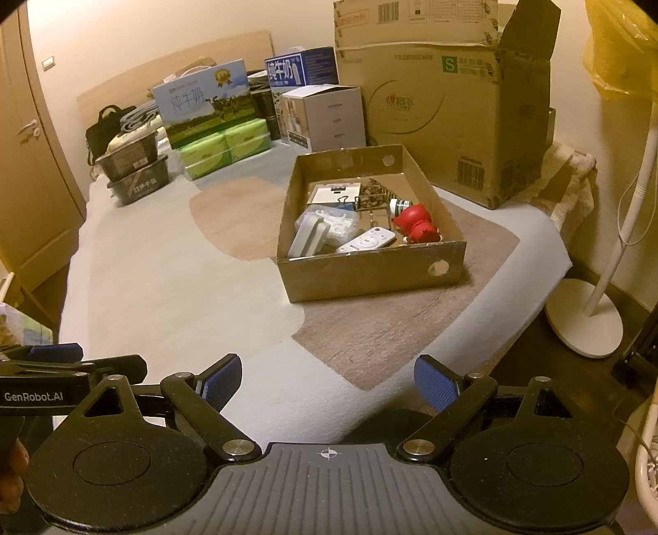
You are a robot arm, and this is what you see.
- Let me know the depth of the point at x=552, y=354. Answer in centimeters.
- Its depth is about 72.8 centimeters.
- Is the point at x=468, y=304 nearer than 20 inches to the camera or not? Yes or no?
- Yes
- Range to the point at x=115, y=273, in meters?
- Close to 0.485 meters.
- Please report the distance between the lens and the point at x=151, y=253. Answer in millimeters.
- It's about 511 millimeters away.
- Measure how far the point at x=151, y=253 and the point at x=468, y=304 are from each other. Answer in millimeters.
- approx 532 millimeters
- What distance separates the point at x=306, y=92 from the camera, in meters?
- 0.534 meters, roughly.
